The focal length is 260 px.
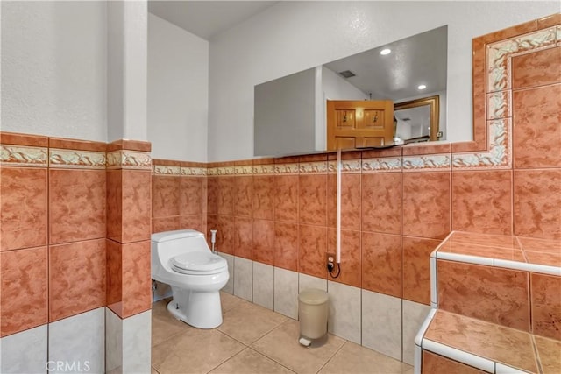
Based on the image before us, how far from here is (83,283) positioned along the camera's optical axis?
1.36 meters

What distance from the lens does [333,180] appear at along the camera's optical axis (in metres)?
1.83

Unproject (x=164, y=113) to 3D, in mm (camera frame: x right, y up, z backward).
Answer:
(-1066, 676, -2395)

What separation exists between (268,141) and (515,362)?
1.79 metres

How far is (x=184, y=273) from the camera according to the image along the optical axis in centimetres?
185

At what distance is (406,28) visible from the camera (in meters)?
1.53

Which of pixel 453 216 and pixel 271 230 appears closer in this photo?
pixel 453 216

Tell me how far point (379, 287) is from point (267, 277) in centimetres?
94

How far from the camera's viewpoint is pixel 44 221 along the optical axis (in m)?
1.25

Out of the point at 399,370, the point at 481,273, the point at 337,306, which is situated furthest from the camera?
the point at 337,306

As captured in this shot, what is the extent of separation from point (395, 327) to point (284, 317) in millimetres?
851

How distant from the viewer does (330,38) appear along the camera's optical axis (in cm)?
183

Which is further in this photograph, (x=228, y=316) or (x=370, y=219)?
(x=228, y=316)

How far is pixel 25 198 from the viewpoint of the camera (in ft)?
3.94

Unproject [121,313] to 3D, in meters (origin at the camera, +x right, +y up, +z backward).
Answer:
(-0.80, -0.63, -1.31)

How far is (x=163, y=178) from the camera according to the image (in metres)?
2.37

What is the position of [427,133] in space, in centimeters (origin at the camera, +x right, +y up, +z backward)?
(82, 30, -146)

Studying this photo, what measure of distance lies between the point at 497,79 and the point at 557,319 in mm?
1075

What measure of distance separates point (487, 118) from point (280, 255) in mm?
1600

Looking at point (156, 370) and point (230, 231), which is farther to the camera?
point (230, 231)

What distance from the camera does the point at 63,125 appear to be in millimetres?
1308

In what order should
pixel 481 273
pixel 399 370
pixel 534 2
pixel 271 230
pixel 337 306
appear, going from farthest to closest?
pixel 271 230 > pixel 337 306 > pixel 399 370 > pixel 534 2 > pixel 481 273

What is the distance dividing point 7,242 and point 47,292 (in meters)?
0.29
